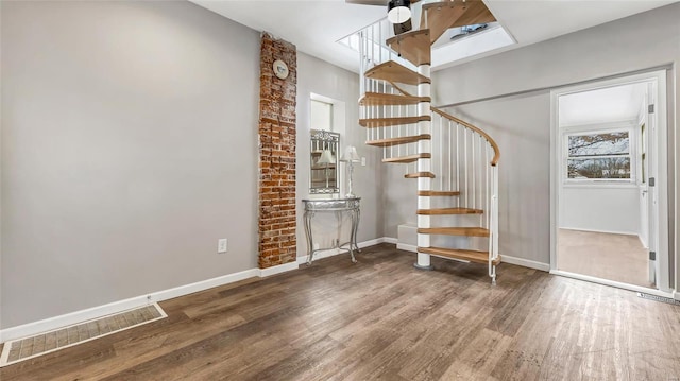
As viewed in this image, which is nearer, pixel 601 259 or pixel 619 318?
pixel 619 318

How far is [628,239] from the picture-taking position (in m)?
4.99

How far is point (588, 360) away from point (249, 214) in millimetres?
2921

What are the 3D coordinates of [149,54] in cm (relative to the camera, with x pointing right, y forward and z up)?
(-161, 238, 115)

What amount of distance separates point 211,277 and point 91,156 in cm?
144

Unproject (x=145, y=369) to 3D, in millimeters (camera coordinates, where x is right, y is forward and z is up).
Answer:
(-1077, 1555, -992)

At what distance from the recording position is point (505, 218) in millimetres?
3510

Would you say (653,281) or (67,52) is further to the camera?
(653,281)

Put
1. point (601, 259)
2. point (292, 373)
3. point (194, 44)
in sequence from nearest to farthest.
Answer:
point (292, 373) < point (194, 44) < point (601, 259)

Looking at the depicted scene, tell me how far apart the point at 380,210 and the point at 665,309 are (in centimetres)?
319

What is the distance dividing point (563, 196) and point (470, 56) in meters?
4.62

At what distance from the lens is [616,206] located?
5555 mm

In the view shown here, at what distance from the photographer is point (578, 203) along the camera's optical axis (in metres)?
6.01

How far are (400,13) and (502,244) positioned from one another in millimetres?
2920

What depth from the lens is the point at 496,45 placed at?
3.34 metres

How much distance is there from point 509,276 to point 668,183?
5.25 feet

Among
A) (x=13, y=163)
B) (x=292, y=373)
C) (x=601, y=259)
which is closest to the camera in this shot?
(x=292, y=373)

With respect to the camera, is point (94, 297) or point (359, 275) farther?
point (359, 275)

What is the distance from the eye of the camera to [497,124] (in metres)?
3.56

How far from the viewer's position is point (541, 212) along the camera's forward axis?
324 centimetres

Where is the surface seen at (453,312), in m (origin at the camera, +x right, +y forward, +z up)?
(0.90, 2.24, -0.97)

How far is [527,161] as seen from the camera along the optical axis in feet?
11.0

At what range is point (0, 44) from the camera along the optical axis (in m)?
1.80
